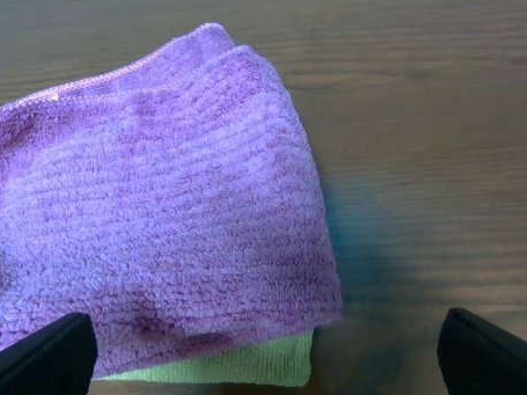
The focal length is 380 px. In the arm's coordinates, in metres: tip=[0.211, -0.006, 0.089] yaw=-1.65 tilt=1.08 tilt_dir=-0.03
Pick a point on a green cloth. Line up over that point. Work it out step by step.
Green cloth: pixel (269, 363)
Going straight down, the gripper lands at: (272, 381)
Offset right in the picture ≈ 0.000 m
Offset up in the picture ≈ 0.006 m
Picture right, in the arm's axes = (cos(yaw), sin(yaw)) = (cos(-1.65), sin(-1.65)) = (-0.079, -0.997)
Picture up, in the arm's axes = (-sin(yaw), cos(yaw)) = (0.997, -0.079)
Move = offset right × picture right + offset up × picture up = 0.000 × (-0.079, -0.997) + 0.006 × (0.997, -0.079) = (0.006, 0.000) m
Goal = tip + move = (0.211, -0.006) + (0.006, 0.000) = (0.217, -0.006) m
Distance to move = √(0.006² + 0.000²) = 0.006 m
Lined up before the move (within 0.02 m)? 0.006 < 0.02, so yes
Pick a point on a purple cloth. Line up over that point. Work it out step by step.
Purple cloth: pixel (147, 225)
Going straight down, the gripper lands at: (272, 381)
Offset right in the picture ≈ -0.051 m
Offset up in the picture ≈ 0.055 m
Picture right, in the arm's axes = (cos(yaw), sin(yaw)) = (cos(-1.65), sin(-1.65)) = (-0.079, -0.997)
Picture up, in the arm's axes = (-sin(yaw), cos(yaw)) = (0.997, -0.079)
Move = offset right × picture right + offset up × picture up = -0.051 × (-0.079, -0.997) + 0.055 × (0.997, -0.079) = (0.059, 0.047) m
Goal = tip + move = (0.211, -0.006) + (0.059, 0.047) = (0.270, 0.041) m
Distance to move = √(0.059² + 0.047²) = 0.075 m
Lined up before the move (within 0.02 m)? 0.075 ≥ 0.02, so no
